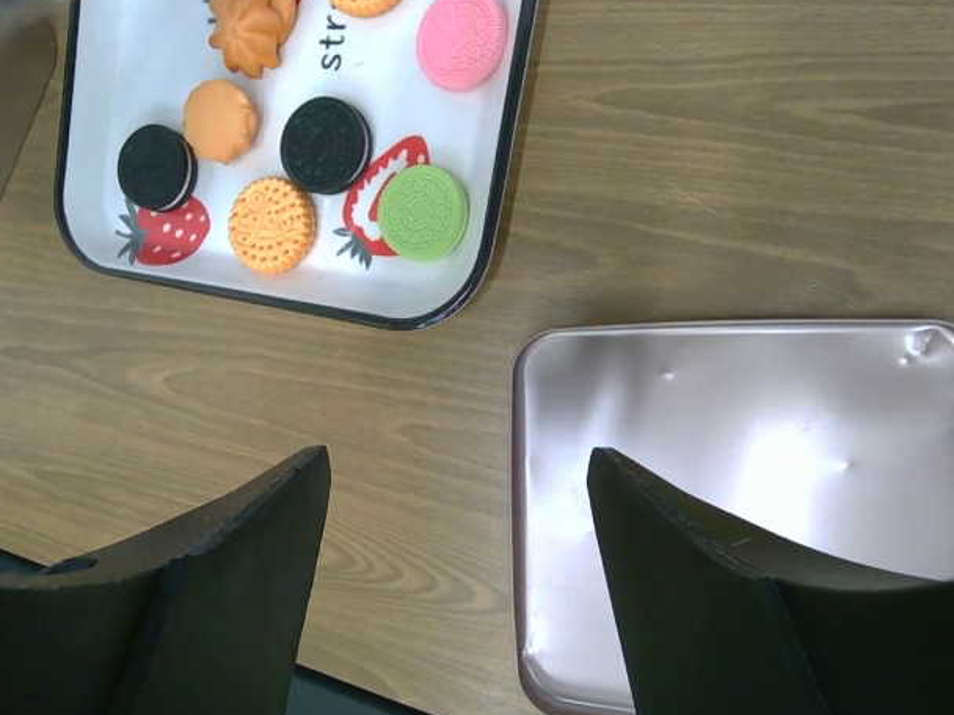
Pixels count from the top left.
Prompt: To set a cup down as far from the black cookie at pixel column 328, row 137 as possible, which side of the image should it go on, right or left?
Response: right

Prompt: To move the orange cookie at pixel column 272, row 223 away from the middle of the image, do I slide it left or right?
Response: left

